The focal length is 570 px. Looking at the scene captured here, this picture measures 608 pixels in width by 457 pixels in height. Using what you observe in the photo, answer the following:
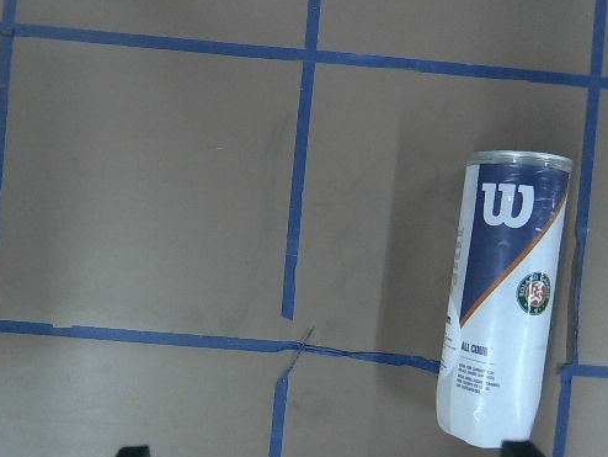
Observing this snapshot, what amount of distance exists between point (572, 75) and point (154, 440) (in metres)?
0.454

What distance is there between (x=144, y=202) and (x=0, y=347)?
0.544 feet

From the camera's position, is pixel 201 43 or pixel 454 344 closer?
pixel 454 344

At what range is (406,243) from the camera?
0.472 m

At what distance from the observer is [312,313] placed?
46.6 cm

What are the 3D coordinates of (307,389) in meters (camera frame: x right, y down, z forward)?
(0.003, 0.132, 0.465)

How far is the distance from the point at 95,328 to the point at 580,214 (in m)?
0.409

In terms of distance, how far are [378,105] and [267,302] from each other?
18.3cm

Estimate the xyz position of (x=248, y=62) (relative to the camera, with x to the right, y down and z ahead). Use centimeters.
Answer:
(-4.5, -13.3, 46.3)

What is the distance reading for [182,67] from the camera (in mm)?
460

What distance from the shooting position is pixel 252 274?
462mm

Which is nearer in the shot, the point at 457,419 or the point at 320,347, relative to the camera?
the point at 457,419

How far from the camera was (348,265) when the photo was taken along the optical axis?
0.468 meters

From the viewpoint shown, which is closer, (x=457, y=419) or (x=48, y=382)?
(x=457, y=419)

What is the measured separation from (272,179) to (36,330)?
22.7 cm

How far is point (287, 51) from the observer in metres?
0.466

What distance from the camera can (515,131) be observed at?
18.87 inches

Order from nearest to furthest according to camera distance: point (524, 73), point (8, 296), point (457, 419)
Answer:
1. point (457, 419)
2. point (8, 296)
3. point (524, 73)

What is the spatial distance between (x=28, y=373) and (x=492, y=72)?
45.0cm

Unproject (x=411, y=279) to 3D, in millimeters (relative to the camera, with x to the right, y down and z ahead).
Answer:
(88, 42, 473)

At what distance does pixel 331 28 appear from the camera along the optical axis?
1.537 ft

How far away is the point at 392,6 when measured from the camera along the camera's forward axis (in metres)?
0.472

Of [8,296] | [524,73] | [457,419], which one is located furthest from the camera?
[524,73]
